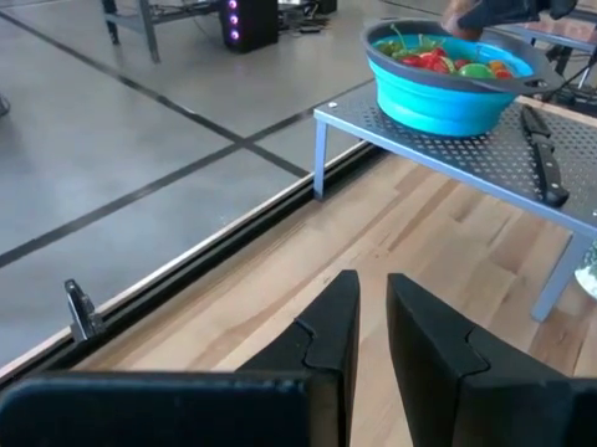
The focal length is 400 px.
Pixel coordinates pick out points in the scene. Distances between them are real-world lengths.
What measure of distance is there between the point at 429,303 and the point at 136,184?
85.63 inches

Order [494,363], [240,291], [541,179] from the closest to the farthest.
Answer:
[494,363] < [541,179] < [240,291]

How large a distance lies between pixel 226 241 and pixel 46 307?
132.5cm

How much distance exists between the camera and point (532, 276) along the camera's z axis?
45.5cm

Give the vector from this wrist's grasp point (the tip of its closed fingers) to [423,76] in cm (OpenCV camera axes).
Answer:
(9.5, -15.6, 25.5)

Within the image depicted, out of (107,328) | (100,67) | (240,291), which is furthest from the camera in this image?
(100,67)

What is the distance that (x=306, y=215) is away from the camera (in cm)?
53.8

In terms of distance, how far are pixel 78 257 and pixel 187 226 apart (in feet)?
1.413

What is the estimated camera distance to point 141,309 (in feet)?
1.360

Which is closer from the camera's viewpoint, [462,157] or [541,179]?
[541,179]

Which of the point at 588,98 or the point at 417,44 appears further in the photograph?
the point at 588,98

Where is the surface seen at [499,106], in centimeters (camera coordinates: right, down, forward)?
(19.9, -11.6, 38.1)

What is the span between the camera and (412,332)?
7.9 centimetres

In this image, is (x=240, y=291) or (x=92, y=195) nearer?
(x=240, y=291)

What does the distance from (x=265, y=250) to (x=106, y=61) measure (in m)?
3.465

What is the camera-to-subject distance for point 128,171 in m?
2.171

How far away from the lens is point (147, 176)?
2.131 meters

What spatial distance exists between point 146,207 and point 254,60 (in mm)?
2006

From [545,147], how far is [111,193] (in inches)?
78.59

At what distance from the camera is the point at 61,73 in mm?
3134

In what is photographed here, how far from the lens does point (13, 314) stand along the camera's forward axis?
1.476 meters

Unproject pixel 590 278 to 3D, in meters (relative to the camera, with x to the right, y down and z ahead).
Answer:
(0.317, 0.060, 0.407)

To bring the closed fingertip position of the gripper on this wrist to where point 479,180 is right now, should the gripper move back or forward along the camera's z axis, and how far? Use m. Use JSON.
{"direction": "forward", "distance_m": 0.265}

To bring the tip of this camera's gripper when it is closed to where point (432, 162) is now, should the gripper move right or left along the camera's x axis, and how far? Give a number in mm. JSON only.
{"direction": "right", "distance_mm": 116}

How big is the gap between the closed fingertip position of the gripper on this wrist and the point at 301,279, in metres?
0.349

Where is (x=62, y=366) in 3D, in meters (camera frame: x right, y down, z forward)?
(-0.205, 0.126, 0.369)

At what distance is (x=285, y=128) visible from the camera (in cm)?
255.1
